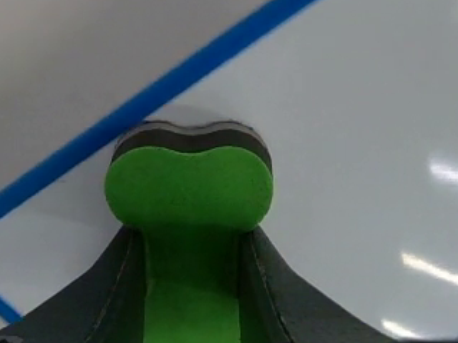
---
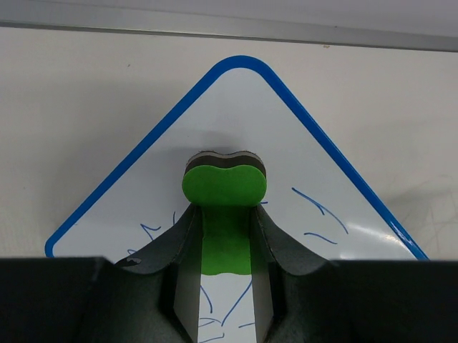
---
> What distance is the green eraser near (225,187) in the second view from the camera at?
Approximately 5.2in
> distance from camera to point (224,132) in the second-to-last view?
Approximately 5.3in
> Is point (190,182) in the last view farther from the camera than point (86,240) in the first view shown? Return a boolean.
False
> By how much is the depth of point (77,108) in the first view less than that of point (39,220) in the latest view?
1.2in
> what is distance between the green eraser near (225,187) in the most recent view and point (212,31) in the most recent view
Approximately 9.0in
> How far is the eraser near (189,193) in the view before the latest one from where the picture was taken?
Approximately 5.0in
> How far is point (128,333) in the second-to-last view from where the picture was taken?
Approximately 3.8in
